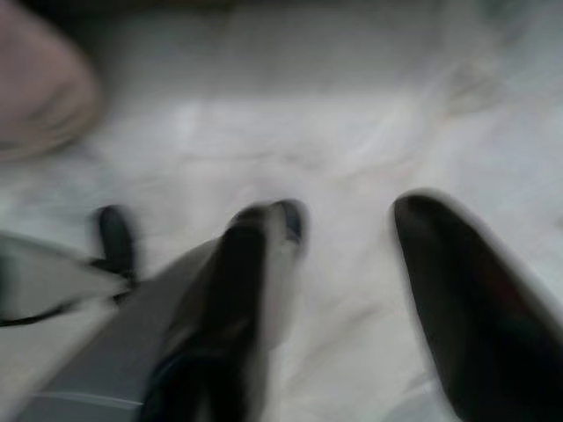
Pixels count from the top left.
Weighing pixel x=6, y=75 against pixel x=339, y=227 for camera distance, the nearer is pixel x=6, y=75.
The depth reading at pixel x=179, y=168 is 0.611 meters.
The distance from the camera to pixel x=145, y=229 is 0.617 meters.
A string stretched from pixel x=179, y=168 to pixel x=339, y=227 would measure 0.297 meters.
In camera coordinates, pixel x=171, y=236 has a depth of 0.618 meters.
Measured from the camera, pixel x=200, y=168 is 0.610 meters away.
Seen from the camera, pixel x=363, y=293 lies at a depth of 0.632 meters.
